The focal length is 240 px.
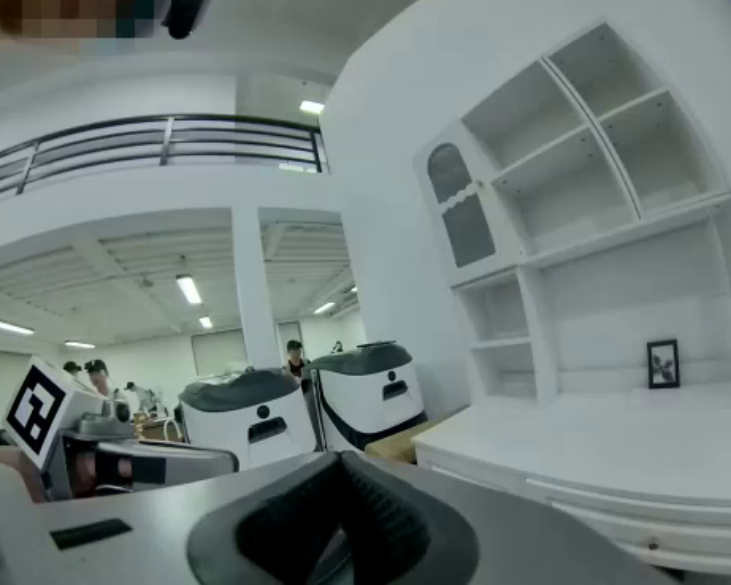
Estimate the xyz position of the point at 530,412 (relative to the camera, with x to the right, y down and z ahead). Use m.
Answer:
(0.604, 0.406, 0.715)

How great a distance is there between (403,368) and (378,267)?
0.924 meters

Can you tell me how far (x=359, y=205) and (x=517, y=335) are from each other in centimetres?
167.6

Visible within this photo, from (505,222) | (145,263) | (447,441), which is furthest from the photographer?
(145,263)

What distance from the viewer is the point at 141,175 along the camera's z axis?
152.0 centimetres

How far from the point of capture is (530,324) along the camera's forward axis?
782 mm

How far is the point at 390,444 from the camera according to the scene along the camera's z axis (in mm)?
879

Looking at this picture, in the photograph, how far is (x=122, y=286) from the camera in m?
2.658

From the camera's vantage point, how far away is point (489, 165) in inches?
36.34

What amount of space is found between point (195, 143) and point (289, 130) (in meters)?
1.166

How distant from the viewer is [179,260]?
9.063ft

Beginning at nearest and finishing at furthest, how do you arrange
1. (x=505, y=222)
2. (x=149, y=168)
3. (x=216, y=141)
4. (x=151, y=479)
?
(x=151, y=479) → (x=505, y=222) → (x=149, y=168) → (x=216, y=141)

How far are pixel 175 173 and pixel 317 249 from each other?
213.1 centimetres

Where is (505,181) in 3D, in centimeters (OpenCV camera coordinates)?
(54.5, -44.4, 86.9)

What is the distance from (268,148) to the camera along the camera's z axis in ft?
8.414

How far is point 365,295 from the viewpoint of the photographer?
2132 mm

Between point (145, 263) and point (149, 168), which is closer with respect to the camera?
point (149, 168)

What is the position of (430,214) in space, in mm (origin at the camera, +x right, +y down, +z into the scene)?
(305, -367, 1123)

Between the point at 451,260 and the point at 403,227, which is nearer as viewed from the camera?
the point at 451,260

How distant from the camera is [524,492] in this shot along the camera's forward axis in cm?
40.3

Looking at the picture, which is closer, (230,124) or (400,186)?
(400,186)

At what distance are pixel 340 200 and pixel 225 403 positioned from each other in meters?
2.194

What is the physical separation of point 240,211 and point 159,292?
2.861 meters
